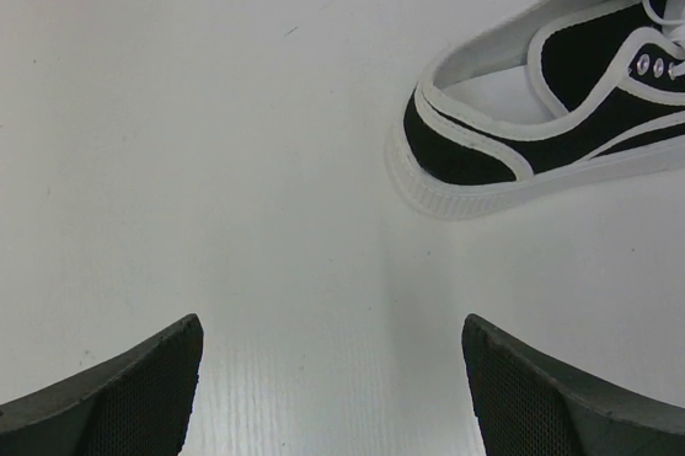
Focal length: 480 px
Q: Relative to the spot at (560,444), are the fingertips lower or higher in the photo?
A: Higher
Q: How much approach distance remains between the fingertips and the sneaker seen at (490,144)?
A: 10.3 cm
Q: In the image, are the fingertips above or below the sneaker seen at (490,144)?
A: Below
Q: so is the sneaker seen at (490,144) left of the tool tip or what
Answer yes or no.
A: No
